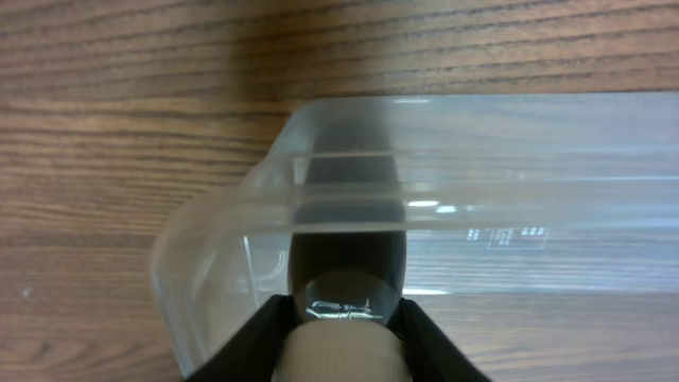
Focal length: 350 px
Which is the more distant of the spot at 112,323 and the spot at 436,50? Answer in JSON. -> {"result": "spot at 112,323"}
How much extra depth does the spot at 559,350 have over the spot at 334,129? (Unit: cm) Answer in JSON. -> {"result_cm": 8.1}
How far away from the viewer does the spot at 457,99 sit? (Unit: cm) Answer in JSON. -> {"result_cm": 14.5}
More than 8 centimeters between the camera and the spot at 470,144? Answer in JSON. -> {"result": true}
